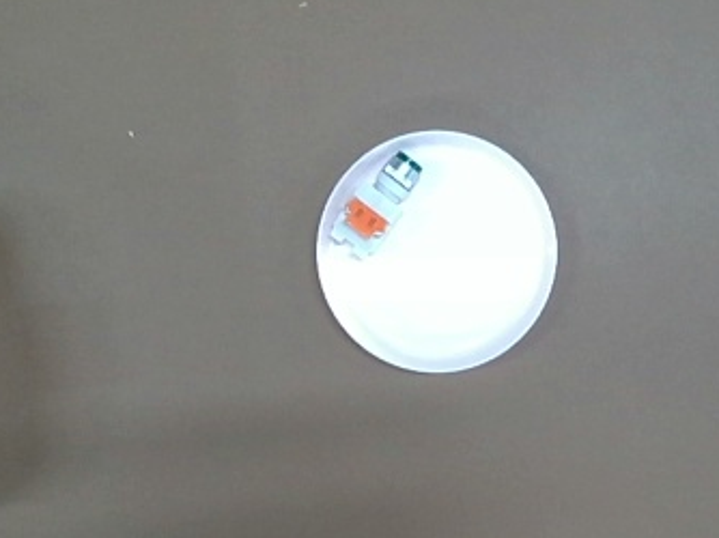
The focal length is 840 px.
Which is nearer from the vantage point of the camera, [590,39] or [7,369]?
[590,39]

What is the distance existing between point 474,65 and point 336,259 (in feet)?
0.601

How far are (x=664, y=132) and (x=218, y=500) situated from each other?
1.516 feet

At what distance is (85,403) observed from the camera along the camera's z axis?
2.283 feet

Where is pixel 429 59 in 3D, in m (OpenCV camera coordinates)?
(0.055, -0.160, 0.663)

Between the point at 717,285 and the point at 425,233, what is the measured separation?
0.234m

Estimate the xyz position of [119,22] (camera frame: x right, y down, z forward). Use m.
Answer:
(-0.184, -0.188, 0.693)

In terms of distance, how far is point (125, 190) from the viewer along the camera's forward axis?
2.271 ft

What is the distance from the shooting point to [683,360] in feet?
2.092

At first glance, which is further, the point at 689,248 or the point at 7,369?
the point at 7,369

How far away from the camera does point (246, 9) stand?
2.234ft

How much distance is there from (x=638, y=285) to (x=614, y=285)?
1.9cm

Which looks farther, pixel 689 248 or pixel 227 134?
pixel 227 134

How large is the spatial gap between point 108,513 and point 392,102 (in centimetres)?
40.7

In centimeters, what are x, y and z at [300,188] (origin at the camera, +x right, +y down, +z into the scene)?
(-4.5, -6.2, 67.5)

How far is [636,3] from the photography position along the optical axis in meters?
0.645

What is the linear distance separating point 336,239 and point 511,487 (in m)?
0.242

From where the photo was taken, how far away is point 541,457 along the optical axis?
0.651 metres

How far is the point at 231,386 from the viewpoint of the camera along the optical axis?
0.682 m

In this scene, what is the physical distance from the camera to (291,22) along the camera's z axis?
0.676m

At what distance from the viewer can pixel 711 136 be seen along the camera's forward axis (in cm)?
63.7
